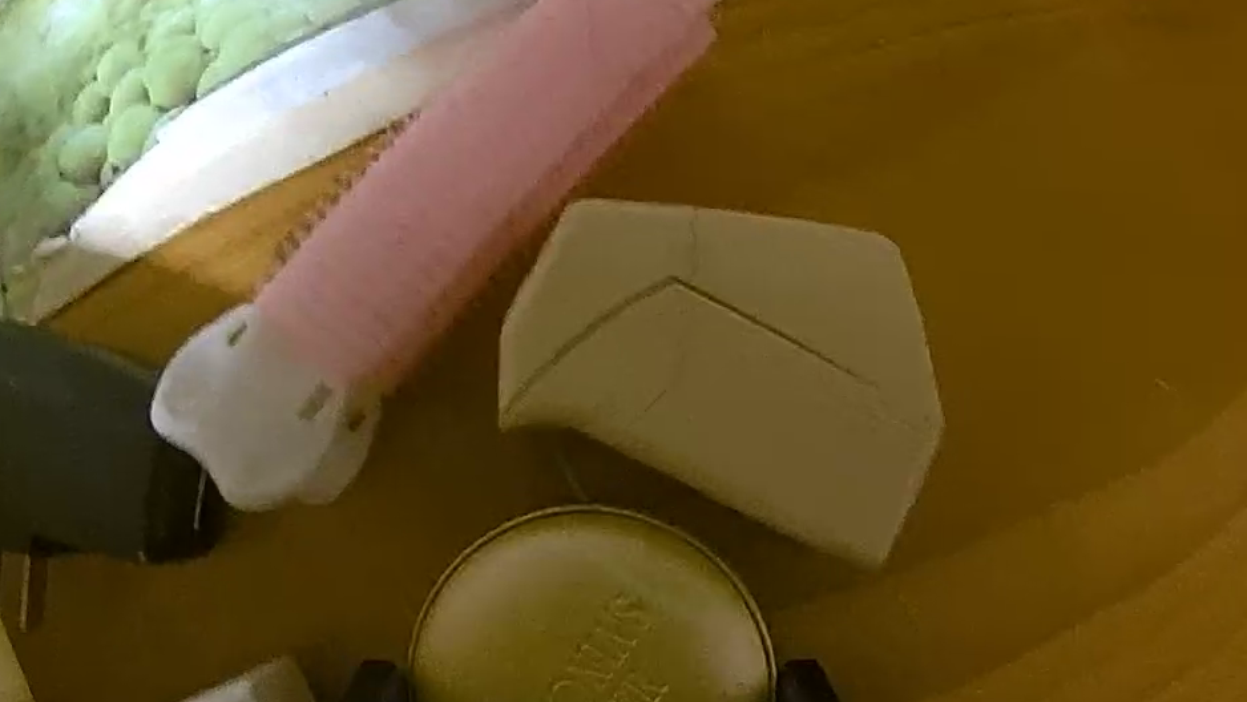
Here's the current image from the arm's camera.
| max dimension of the white folded box | 59 mm |
| Distance (the wooden bench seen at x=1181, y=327, the pink comb seen at x=476, y=181) | 128 mm |
| depth of the white folded box | 102 mm |
| the pink comb distance from viewpoint | 106 mm |
| estimated depth of the wooden bench | 122 mm |
| the black plug adapter seen at x=51, y=447 to the round gold tin seen at x=593, y=686 straight line | 90 mm |
| range to the round gold tin | 108 mm |
